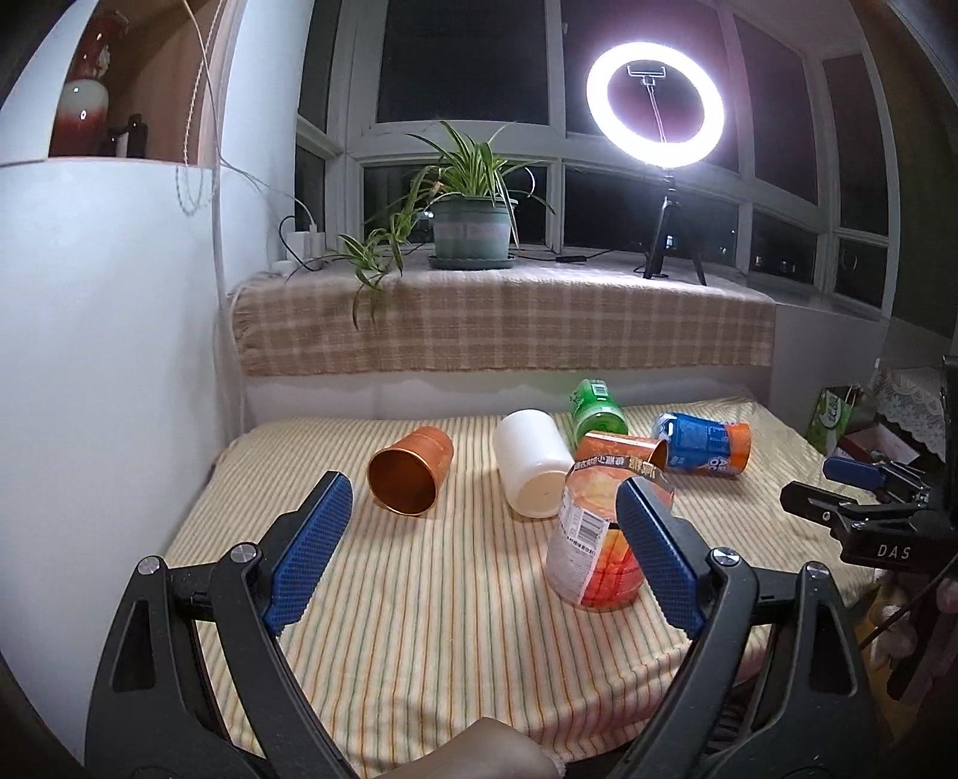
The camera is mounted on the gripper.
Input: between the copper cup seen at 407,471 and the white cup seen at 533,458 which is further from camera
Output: The copper cup
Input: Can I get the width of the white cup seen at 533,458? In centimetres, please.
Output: 6.6 centimeters
